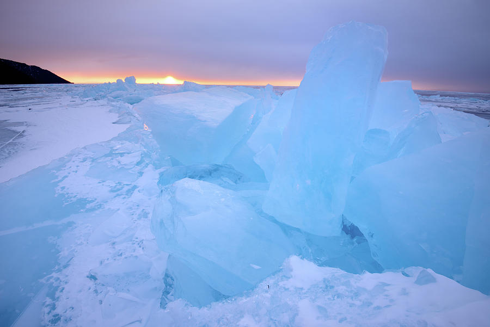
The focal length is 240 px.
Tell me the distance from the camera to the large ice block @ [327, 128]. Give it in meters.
1.42 meters
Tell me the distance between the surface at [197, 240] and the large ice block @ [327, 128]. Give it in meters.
0.97 meters
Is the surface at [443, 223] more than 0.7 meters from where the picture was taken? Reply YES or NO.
YES
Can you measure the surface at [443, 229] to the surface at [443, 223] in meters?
0.03 meters
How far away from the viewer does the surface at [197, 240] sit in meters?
1.31 meters
